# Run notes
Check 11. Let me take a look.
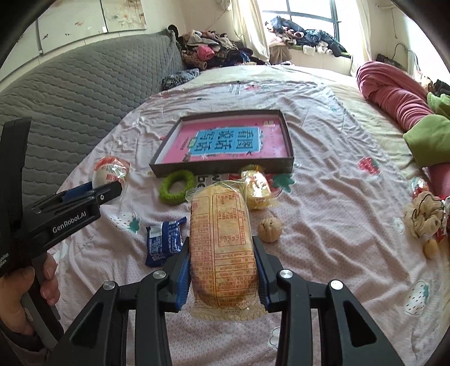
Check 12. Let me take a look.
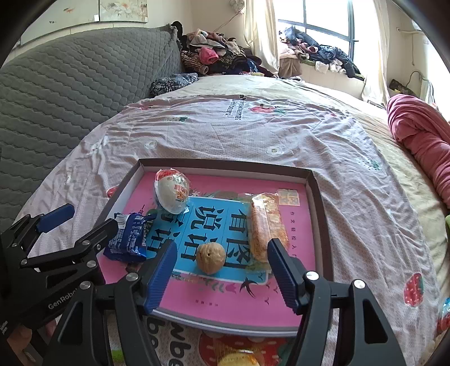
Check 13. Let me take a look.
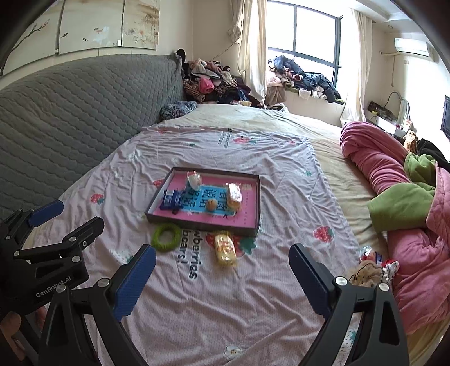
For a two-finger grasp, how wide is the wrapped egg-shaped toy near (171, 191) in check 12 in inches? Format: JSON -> {"estimate_in": 1.9}
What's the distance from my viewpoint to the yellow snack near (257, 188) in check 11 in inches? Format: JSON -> {"estimate_in": 10.3}
